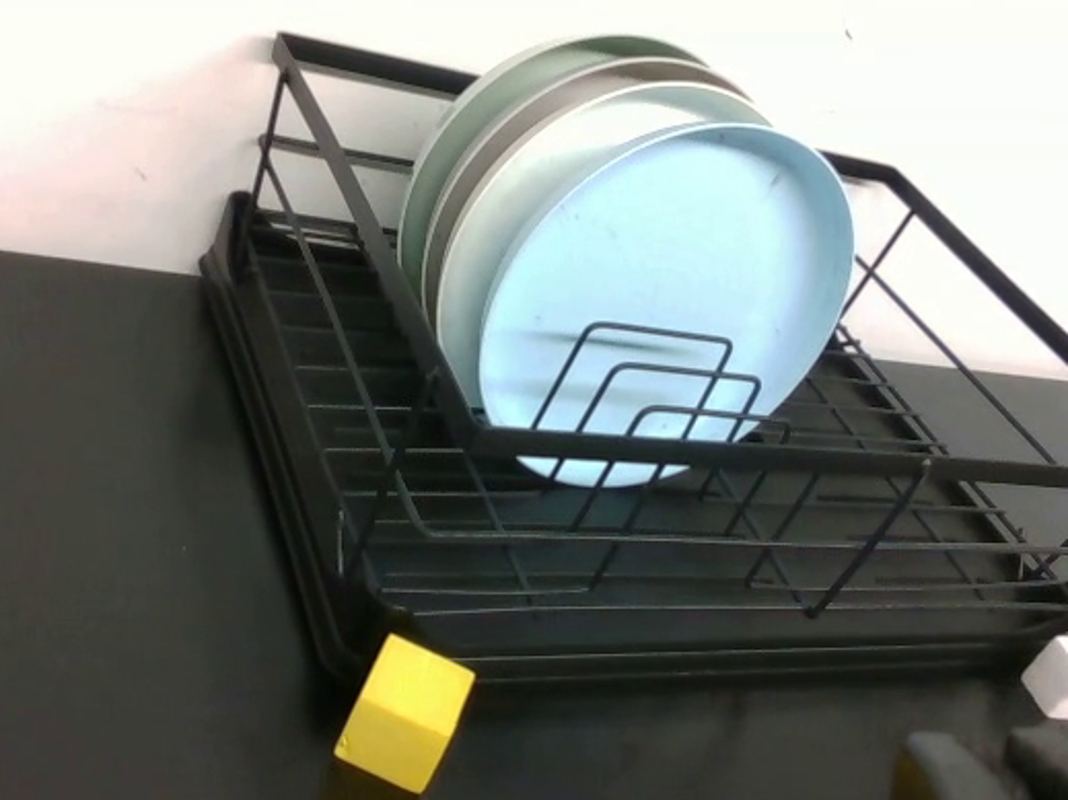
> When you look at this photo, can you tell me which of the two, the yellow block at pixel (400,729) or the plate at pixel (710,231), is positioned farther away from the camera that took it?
the plate
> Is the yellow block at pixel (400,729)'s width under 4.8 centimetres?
yep
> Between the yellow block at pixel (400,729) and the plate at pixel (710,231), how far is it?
0.284 metres
